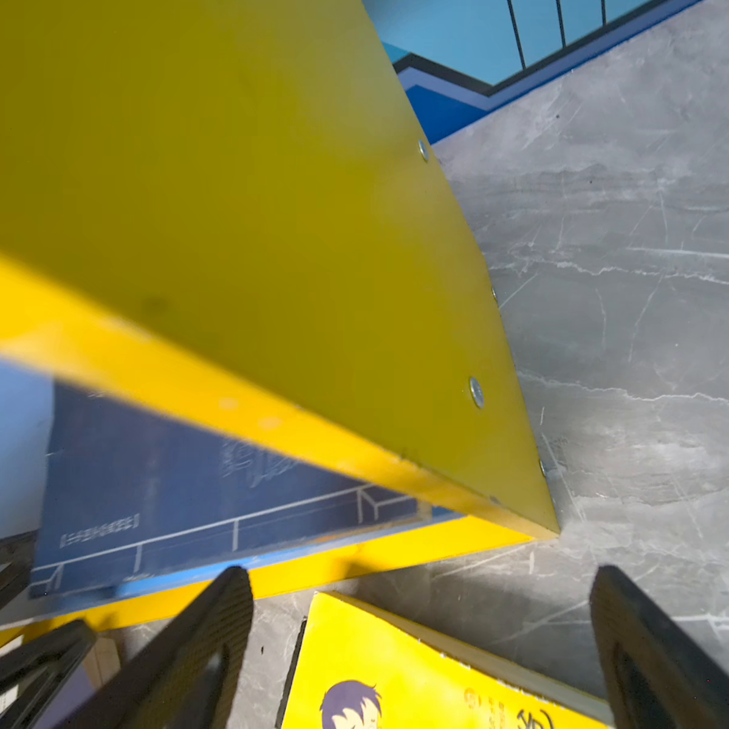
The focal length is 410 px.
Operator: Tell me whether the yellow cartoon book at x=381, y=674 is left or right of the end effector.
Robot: left
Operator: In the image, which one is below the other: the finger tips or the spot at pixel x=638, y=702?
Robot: the spot at pixel x=638, y=702
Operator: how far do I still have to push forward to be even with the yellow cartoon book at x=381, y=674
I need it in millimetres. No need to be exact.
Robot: 62
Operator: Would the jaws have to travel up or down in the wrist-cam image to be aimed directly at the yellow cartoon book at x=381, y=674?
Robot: down
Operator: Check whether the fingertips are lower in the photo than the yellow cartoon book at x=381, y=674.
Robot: no
